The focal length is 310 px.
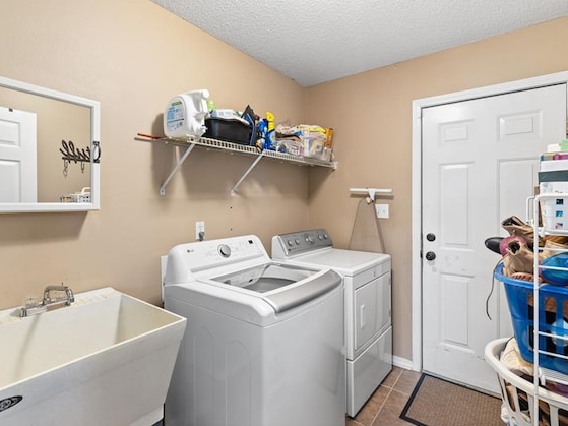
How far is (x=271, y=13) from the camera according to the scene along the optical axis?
182 cm

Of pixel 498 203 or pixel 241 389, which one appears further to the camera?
pixel 498 203

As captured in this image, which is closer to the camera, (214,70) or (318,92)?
(214,70)

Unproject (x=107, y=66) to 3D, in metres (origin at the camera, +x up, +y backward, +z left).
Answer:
(0.73, -1.50, 0.88)

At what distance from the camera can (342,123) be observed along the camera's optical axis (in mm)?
2793

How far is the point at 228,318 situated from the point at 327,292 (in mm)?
520

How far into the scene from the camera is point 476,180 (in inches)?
87.1

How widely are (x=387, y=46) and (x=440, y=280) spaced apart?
1771 millimetres

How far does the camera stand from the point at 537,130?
2018 mm

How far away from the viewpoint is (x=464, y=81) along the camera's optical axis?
2250 millimetres

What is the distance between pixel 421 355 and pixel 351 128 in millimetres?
1950

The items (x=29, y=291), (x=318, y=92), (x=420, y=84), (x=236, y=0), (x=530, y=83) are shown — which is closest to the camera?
(x=29, y=291)

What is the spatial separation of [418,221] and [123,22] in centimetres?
233

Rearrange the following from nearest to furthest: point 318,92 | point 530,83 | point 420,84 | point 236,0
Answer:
1. point 236,0
2. point 530,83
3. point 420,84
4. point 318,92

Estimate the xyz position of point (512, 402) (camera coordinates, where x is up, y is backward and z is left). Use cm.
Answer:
(-56, -93, -67)

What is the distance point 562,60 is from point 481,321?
176cm

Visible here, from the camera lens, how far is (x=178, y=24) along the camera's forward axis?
1838mm

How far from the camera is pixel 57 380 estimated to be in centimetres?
85

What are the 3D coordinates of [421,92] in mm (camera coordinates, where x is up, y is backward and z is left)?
(935, -2410, -1058)

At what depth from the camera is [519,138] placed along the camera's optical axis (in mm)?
2072

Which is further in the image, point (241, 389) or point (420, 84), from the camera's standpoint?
point (420, 84)

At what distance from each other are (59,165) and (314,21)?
164 centimetres

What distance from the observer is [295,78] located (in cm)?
280
